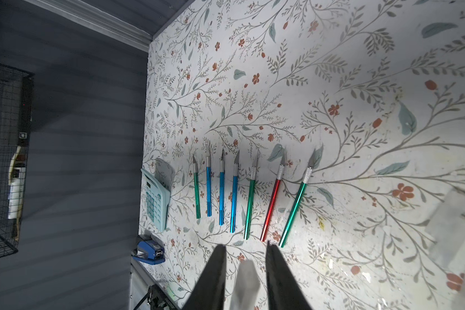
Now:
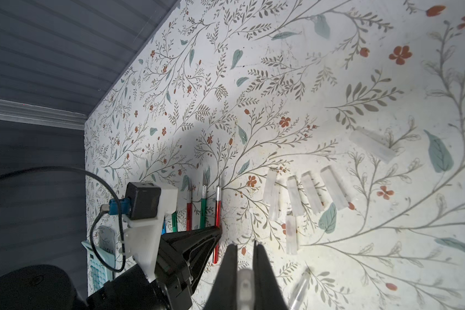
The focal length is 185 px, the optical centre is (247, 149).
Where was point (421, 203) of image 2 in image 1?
out of view
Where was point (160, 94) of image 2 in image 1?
[260, 26]
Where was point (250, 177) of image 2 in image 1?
[402, 186]
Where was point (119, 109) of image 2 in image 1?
[194, 36]
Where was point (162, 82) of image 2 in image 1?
[265, 8]
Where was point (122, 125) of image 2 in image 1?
[196, 57]
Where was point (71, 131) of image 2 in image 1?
[135, 50]
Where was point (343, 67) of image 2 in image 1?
out of view
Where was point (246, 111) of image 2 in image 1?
[429, 83]
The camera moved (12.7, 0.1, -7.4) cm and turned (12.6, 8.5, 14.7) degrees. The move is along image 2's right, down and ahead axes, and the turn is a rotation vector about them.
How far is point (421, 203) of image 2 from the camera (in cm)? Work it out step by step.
Match in image 1: out of view, so can't triangulate
Estimated depth ≈ 16.2 cm
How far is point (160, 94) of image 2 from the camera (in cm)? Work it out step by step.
Match in image 1: (260, 26)
Lens distortion: small, but non-square pixels can throw off triangulation
Estimated depth ≈ 41.6 cm
